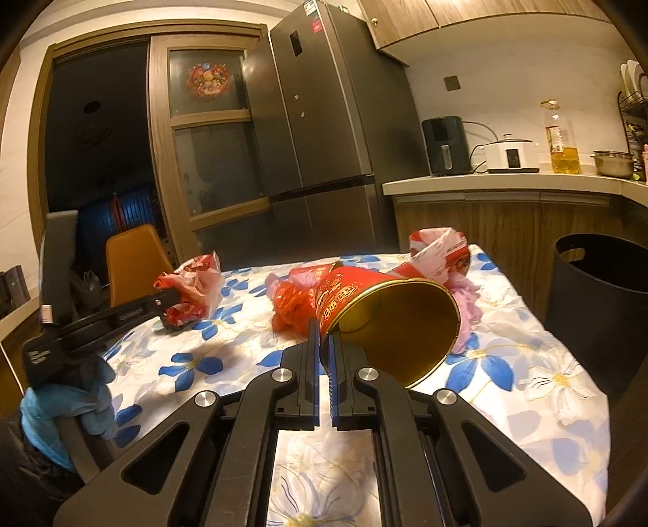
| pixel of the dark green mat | not visible |
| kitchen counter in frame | 1 |
